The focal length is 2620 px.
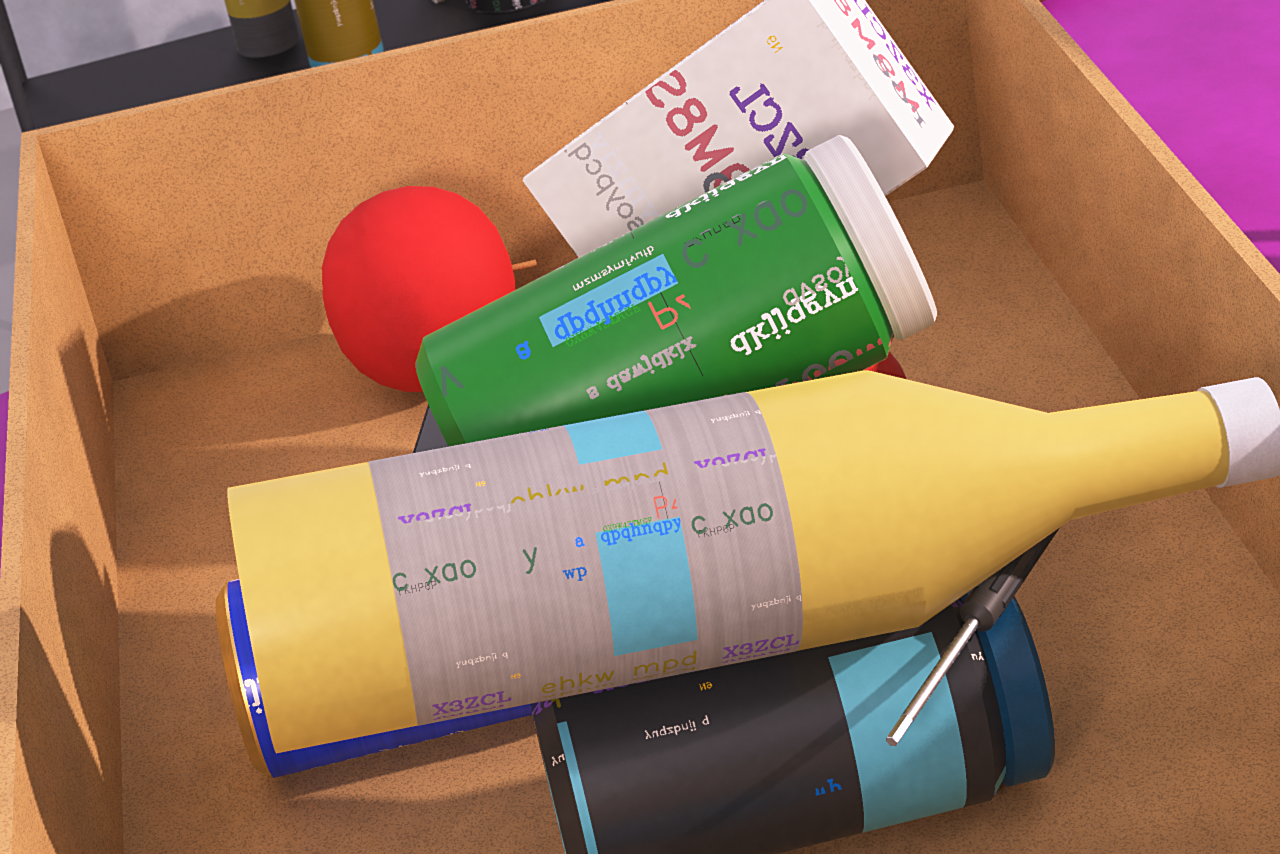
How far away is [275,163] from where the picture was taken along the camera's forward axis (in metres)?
1.081

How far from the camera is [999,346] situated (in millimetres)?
1026

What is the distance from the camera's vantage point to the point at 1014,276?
1070 mm

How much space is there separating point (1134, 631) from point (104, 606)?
0.362 meters

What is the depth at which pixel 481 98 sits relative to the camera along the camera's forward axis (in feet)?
3.556

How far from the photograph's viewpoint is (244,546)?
70.6 cm

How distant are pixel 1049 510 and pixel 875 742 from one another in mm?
84

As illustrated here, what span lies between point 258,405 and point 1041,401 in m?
0.323

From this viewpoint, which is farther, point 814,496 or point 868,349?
point 868,349

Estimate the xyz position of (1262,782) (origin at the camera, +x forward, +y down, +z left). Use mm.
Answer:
(788, 107, -187)

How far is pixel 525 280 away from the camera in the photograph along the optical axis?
1130mm

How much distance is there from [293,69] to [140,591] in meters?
1.498

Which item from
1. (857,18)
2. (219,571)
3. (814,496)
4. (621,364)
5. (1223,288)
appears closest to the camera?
(814,496)

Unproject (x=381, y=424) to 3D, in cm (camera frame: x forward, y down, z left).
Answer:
(105.1, -0.1, 10.4)

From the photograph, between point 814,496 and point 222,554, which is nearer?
point 814,496

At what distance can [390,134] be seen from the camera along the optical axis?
1.084 metres

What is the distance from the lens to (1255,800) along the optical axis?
2.565ft
